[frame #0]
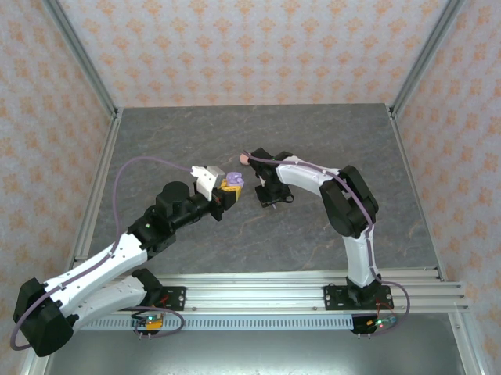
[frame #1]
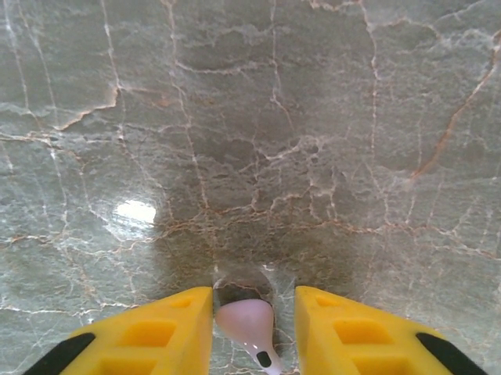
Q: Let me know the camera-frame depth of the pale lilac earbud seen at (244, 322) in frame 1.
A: The depth of the pale lilac earbud seen at (244, 322) in frame 1 is 0.086 meters.
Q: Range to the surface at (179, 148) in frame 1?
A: The z-distance from the camera to the surface at (179, 148) in frame 1 is 0.076 meters.
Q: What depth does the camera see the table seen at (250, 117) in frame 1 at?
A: The z-distance from the camera to the table seen at (250, 117) in frame 1 is 0.074 meters.
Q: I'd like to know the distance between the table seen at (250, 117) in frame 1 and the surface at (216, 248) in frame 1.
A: As the crow flies, the table seen at (250, 117) in frame 1 to the surface at (216, 248) in frame 1 is 0.038 meters.
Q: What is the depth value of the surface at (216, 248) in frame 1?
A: The range from the camera to the surface at (216, 248) in frame 1 is 0.087 meters.
